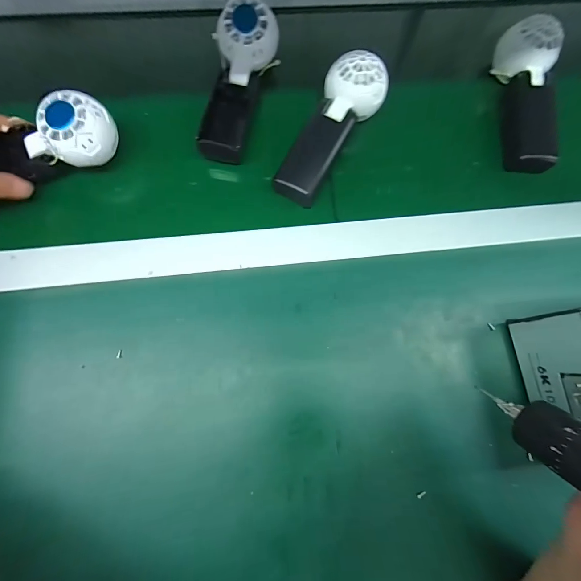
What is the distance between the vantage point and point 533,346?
0.278 meters

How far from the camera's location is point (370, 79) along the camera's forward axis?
12.42 inches

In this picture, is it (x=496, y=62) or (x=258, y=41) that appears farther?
(x=496, y=62)

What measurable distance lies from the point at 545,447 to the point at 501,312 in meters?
0.162

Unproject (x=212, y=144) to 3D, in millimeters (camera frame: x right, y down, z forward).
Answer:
(-79, -150, 321)

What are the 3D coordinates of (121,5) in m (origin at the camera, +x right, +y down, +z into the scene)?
(-0.221, -0.373, 0.411)

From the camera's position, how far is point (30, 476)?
0.959ft

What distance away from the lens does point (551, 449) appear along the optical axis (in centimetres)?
17.7

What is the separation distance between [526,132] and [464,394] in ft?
0.993

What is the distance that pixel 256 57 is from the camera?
1.108ft

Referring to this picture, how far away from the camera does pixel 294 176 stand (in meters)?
0.320

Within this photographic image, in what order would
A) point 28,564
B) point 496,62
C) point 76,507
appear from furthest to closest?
point 496,62, point 76,507, point 28,564

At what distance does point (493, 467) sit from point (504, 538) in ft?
0.162

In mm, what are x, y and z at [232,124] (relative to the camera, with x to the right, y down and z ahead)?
(-62, -179, 337)

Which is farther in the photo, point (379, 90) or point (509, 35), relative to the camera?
point (509, 35)

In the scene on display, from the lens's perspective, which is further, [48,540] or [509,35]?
[509,35]

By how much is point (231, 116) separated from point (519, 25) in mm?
336

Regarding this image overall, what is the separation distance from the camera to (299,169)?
321 millimetres

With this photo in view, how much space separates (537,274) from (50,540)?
530 mm

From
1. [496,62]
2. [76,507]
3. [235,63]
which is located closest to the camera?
[76,507]

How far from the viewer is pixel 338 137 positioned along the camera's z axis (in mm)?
318

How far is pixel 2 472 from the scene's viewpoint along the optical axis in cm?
28.3

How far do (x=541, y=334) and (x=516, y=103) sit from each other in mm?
271
